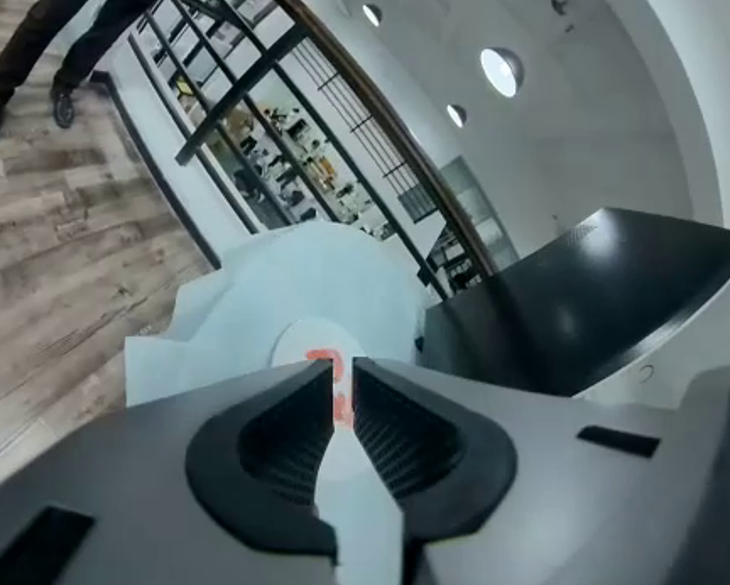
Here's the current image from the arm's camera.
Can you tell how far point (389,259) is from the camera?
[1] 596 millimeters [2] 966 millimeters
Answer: [1] 596 millimeters
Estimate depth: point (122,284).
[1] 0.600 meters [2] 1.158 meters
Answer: [1] 0.600 meters
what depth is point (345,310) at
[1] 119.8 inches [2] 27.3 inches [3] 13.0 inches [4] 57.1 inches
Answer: [3] 13.0 inches
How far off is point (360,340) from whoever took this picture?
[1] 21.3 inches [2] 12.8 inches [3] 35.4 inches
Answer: [2] 12.8 inches
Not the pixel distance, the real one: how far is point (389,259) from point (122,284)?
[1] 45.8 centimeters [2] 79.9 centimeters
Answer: [2] 79.9 centimeters
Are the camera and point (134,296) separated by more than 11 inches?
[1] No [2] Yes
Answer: [2] Yes
